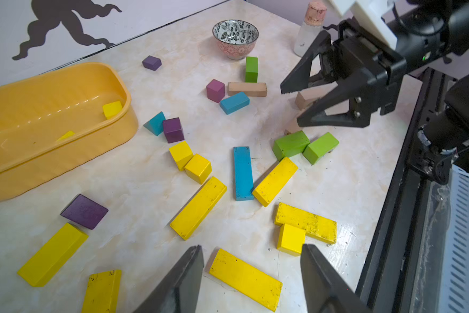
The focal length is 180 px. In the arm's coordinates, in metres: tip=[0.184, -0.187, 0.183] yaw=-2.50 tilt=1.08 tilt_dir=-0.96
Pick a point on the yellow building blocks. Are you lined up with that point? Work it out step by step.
Yellow building blocks: pixel (246, 278)
Spot straight below the gripper: (242, 274)
Gap right in the image: about 0.005 m
Gap up in the image: about -0.005 m
Image right, in the arm's axes = (cos(yaw), sin(yaw)) = (cos(-2.50), sin(-2.50)) = (-0.801, -0.598)
Image up, in the arm's axes = (-sin(yaw), cos(yaw)) = (0.598, -0.801)
Move = gap right * image right + gap up * image up = 0.005 * (-0.801, -0.598) + (-0.005) * (0.598, -0.801) = (-0.007, 0.001) m
New position = tip + move = (0.184, -0.187) + (-0.007, 0.001) = (0.177, -0.186) m
Length of the move = sqrt((-0.007)^2 + 0.001^2) = 0.007 m
Lined up (within 0.02 m)? 0.007 < 0.02, so yes
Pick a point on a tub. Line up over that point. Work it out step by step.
Tub: pixel (59, 156)
Spot straight below the gripper: (242, 274)
Gap right in the image: about -0.265 m
Gap up in the image: about 0.129 m
Image right, in the arm's axes = (cos(yaw), sin(yaw)) = (cos(-2.50), sin(-2.50)) = (-0.801, -0.598)
Image up, in the arm's axes = (-sin(yaw), cos(yaw)) = (0.598, -0.801)
Move = gap right * image right + gap up * image up = -0.265 * (-0.801, -0.598) + 0.129 * (0.598, -0.801) = (0.289, 0.055) m
New position = tip + move = (0.184, -0.187) + (0.289, 0.055) = (0.473, -0.132) m
Length of the move = sqrt(0.289^2 + 0.055^2) = 0.294 m
Already lined up (within 0.02 m)? 0.294 >= 0.02, so no
